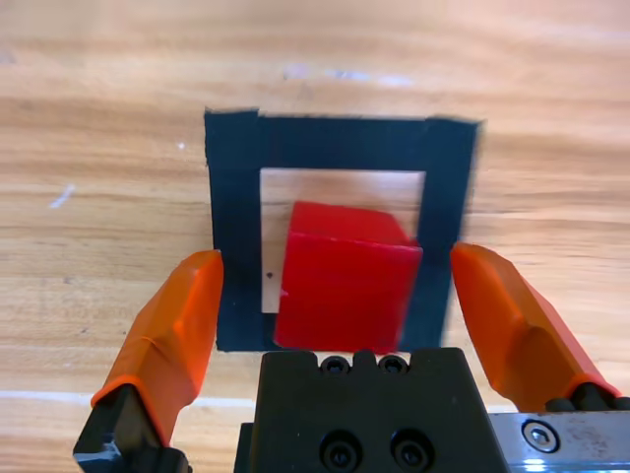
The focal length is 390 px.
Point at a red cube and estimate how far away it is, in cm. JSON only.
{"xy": [350, 260], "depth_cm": 10.9}
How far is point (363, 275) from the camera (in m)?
0.11
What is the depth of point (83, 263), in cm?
16.2
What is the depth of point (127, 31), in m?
0.13
